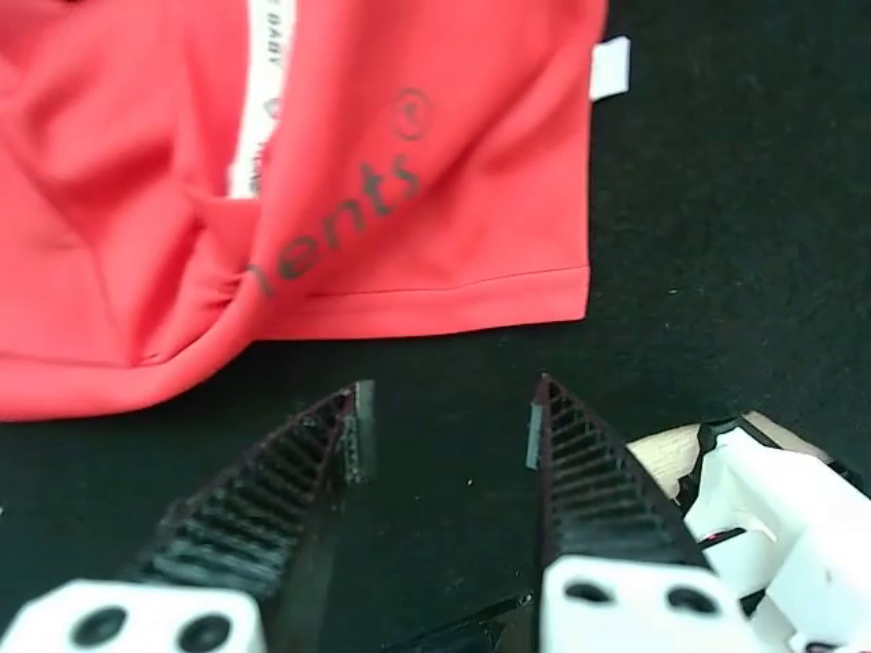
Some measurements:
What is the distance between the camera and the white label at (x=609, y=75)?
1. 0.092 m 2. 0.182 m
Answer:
2.
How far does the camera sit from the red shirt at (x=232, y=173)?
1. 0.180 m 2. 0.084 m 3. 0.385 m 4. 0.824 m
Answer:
1.
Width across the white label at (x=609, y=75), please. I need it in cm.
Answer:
1.0 cm.
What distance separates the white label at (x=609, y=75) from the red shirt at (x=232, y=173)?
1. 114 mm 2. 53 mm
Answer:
1.
